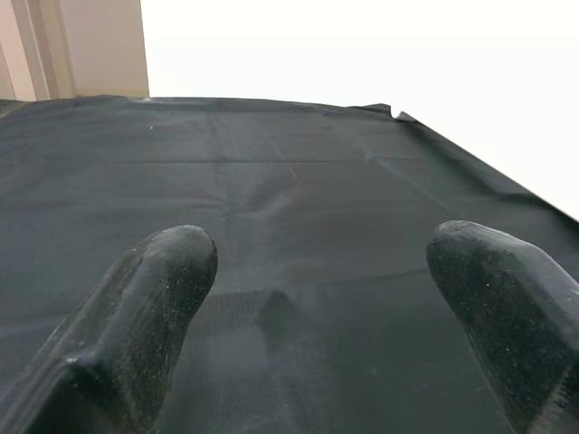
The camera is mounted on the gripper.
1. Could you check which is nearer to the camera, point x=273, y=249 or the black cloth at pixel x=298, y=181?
Point x=273, y=249.
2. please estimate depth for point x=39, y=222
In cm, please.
It's about 27.0 centimetres away.
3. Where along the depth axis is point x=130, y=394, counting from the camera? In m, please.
About 0.061 metres.
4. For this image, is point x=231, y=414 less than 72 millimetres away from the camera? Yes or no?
no
